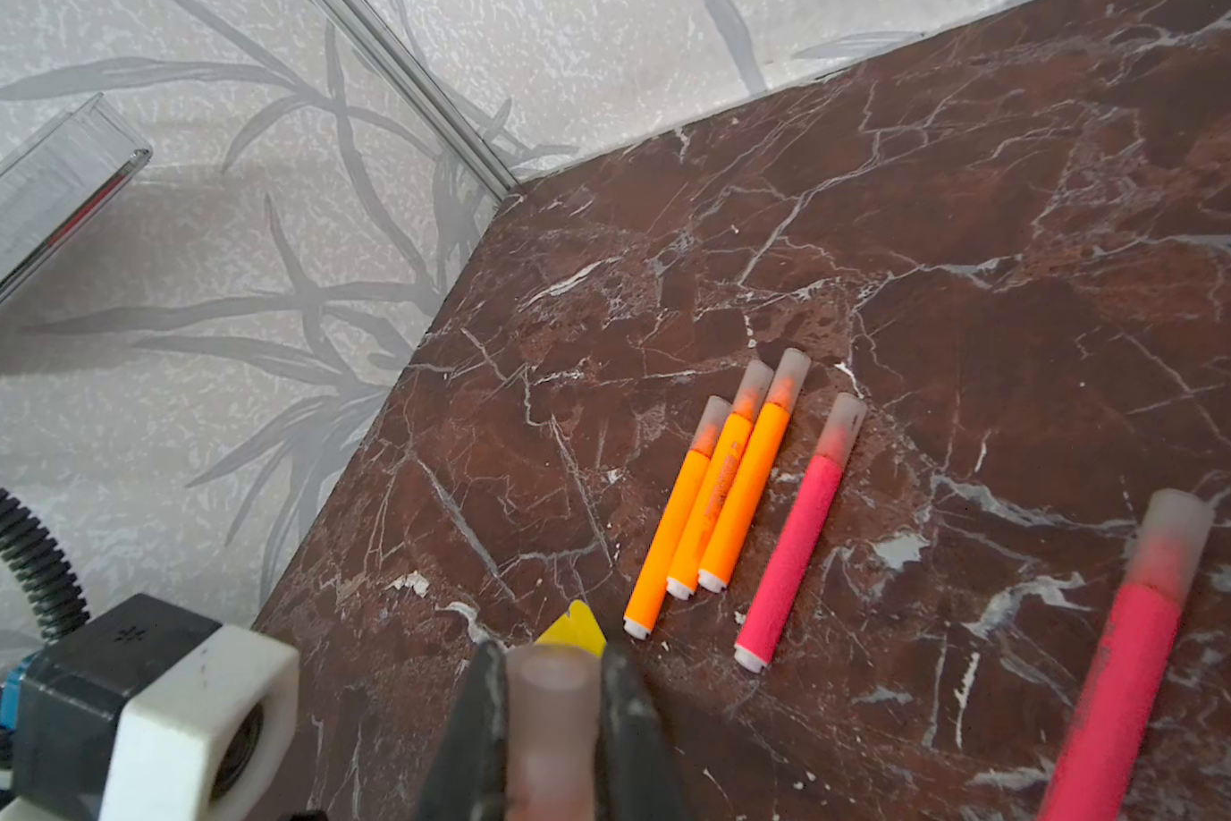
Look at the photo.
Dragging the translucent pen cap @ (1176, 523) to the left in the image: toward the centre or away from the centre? toward the centre
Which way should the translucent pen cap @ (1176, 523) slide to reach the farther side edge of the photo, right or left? left
